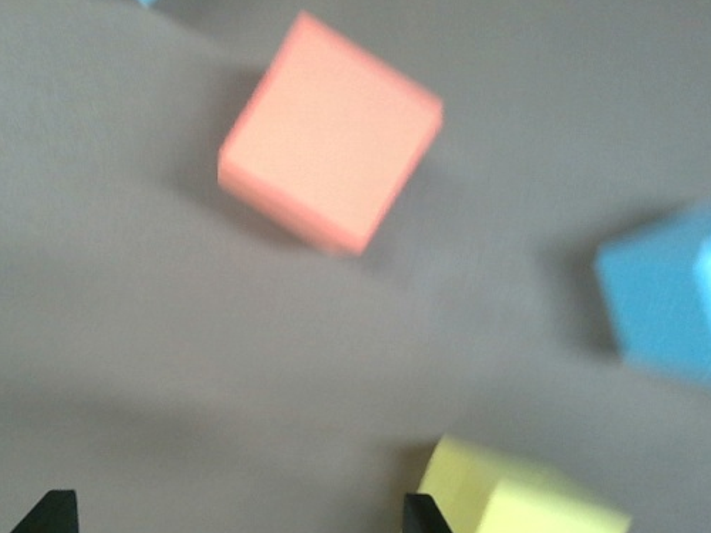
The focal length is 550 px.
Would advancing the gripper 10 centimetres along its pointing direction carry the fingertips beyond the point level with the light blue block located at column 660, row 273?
Yes.

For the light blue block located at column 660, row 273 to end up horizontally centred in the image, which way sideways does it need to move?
left

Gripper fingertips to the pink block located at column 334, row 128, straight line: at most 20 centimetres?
Yes.

